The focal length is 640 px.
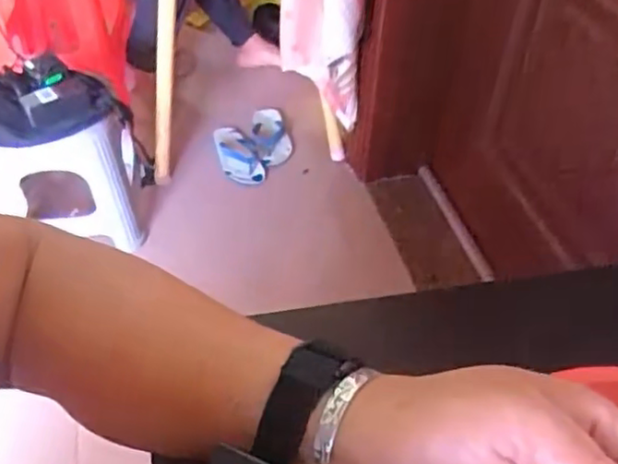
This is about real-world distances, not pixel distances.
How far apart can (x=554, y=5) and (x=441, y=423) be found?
109.2cm

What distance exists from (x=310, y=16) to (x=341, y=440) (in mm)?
1234

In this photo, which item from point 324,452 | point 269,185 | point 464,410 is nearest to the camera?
point 464,410

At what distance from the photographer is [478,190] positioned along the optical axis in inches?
63.91

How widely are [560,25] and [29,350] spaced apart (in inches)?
43.73

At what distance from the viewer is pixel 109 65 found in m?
1.909

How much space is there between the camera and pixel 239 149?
5.621 feet

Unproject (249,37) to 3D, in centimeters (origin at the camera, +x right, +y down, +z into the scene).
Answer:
(-20.0, -63.4, 207.0)

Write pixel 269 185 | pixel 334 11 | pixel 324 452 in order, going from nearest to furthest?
pixel 324 452
pixel 334 11
pixel 269 185

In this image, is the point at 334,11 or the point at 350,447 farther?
the point at 334,11

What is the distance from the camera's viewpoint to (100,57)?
1.900 metres

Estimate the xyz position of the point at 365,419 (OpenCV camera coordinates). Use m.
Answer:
(0.020, 0.068, 0.236)

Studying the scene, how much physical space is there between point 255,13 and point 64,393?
206.7 cm

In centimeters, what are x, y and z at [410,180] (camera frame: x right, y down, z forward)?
(26.0, -13.6, 170.0)

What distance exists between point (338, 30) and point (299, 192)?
1.488 ft

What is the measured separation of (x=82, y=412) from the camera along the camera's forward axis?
0.324 m

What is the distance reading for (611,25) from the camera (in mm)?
1030

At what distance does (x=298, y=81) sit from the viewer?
1.940m

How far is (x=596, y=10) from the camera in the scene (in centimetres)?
104.5

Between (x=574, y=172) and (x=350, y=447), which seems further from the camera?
(x=574, y=172)

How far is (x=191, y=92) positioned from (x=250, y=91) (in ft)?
0.633

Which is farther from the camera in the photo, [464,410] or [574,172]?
[574,172]

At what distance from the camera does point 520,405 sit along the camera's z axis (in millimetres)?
216
